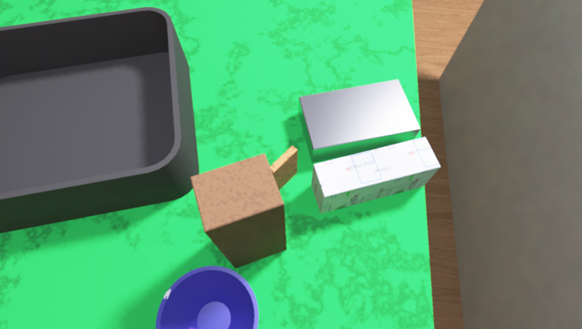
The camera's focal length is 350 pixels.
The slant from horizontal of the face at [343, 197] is 90°.
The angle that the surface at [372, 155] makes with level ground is 0°.
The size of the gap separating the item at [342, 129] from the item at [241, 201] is 2.8 in.
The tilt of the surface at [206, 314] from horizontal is 0°.
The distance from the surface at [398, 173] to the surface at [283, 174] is 4.4 in.
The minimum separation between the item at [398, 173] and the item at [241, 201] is 1.8 in.
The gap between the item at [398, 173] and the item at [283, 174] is 0.8 in.
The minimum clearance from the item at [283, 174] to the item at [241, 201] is 0.9 in.
